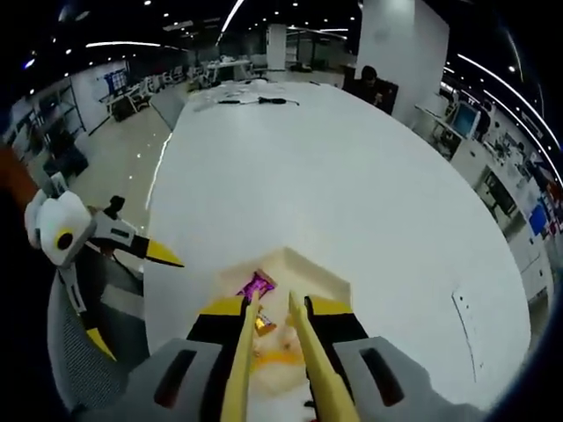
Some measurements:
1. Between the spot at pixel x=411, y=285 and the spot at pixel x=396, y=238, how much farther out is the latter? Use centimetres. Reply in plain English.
6.7 cm farther.
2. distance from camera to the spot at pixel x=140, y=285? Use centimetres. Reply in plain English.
Estimated at 26.1 cm.
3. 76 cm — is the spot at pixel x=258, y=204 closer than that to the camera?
yep
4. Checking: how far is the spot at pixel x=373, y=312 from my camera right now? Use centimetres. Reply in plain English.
I'd say 24.4 cm.
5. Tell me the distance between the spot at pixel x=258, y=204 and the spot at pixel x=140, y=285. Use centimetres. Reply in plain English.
It's about 29.3 cm.
